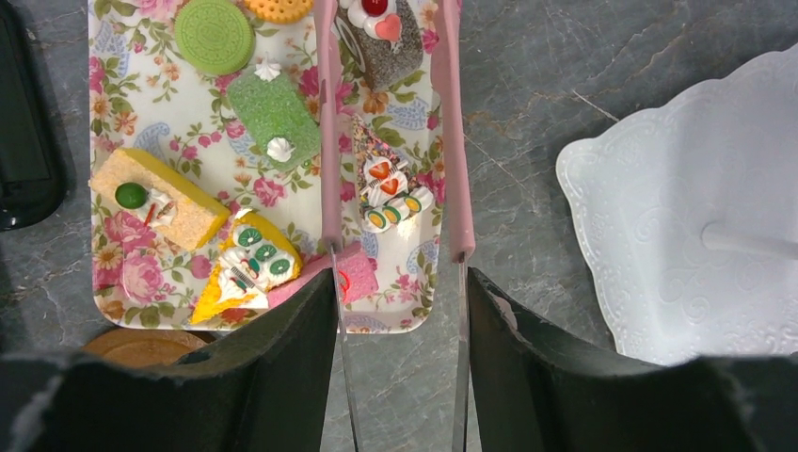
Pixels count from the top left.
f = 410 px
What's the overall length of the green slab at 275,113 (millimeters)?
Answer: 57 millimeters
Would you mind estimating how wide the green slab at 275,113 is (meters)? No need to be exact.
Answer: 0.04 meters
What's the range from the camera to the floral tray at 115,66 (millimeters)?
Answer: 239 millimeters
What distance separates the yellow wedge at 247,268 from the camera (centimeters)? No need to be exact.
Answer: 23 centimeters
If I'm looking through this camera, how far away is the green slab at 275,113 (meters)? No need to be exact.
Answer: 0.21 meters
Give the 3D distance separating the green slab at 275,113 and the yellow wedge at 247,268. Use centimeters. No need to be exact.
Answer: 9 centimeters
